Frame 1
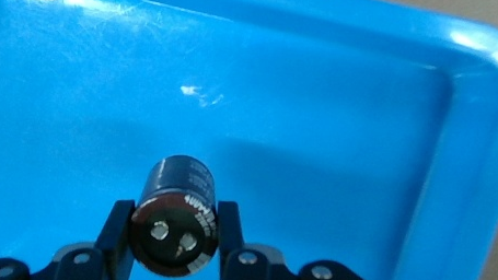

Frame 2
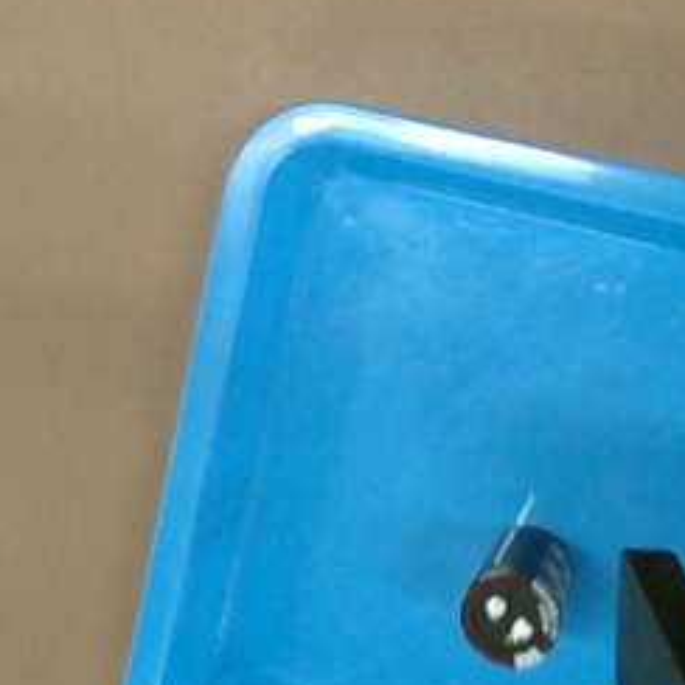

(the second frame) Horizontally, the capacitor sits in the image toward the right.
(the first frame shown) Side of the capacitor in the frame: left.
